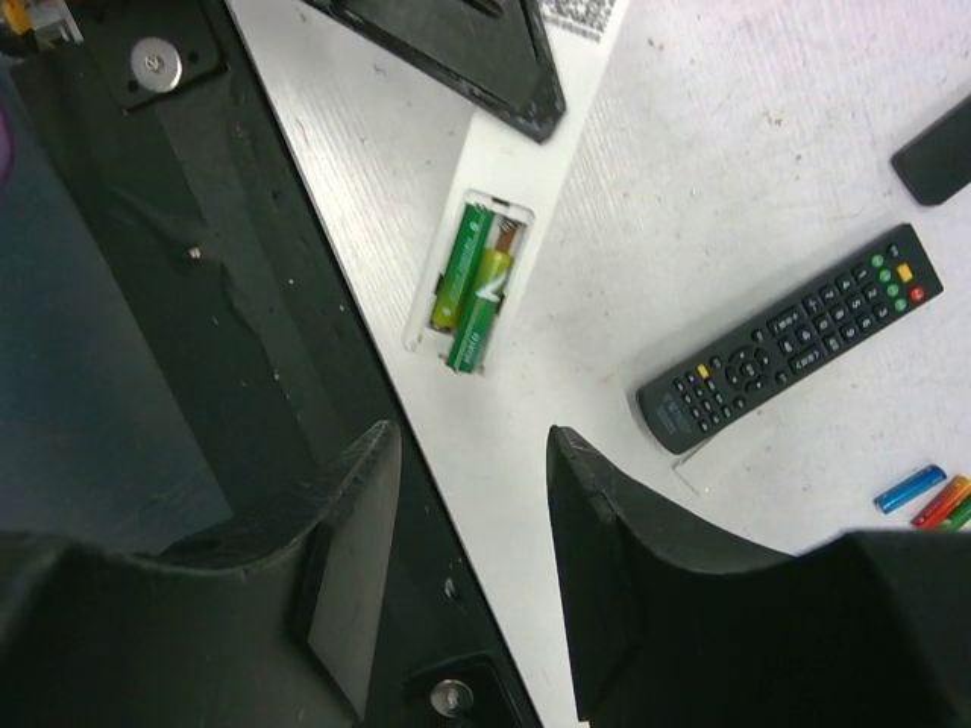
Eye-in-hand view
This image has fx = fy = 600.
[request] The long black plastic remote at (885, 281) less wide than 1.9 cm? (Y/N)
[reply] N.
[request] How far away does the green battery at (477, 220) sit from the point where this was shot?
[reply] About 19 cm.
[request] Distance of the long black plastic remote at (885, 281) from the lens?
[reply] Its depth is about 34 cm.
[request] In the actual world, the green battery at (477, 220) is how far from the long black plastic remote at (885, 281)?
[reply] They're about 27 cm apart.
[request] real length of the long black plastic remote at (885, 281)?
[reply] around 18 cm
